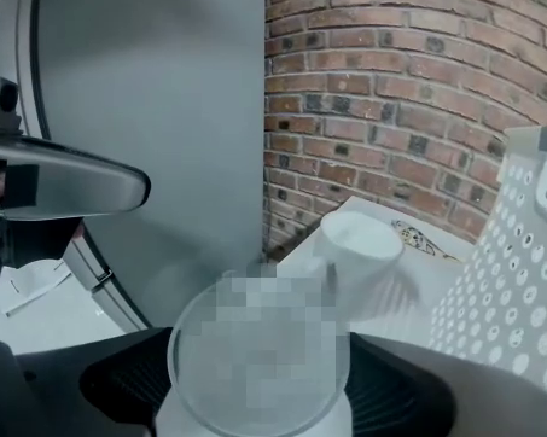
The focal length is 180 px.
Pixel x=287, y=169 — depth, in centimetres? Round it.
Pixel x=287, y=169 sits about 60 centimetres away.

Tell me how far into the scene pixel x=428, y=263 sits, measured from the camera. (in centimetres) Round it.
26 centimetres or so.

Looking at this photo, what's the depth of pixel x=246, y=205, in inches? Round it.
The camera is 22 inches from pixel x=246, y=205.

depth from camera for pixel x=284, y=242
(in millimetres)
About 735 millimetres.

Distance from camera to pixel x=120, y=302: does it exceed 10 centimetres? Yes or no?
yes

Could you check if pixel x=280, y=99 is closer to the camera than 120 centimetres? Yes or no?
yes

